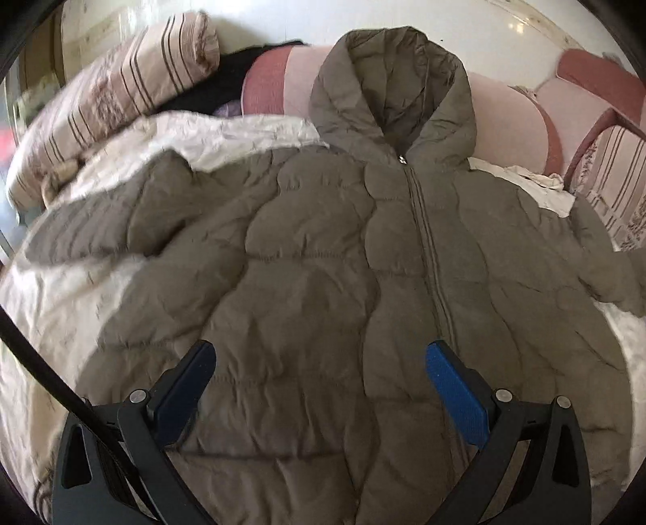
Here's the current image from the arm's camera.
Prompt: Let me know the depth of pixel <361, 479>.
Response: The camera is 8.9 centimetres from pixel <361, 479>.

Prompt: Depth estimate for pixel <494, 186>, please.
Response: Approximately 28.3 centimetres.

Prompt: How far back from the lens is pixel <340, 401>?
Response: Estimated at 11.9 centimetres.

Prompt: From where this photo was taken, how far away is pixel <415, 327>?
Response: Looks like 15.4 centimetres.

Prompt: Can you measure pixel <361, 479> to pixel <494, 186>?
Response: They're about 37.8 centimetres apart.

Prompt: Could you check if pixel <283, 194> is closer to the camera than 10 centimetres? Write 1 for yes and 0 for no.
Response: 0

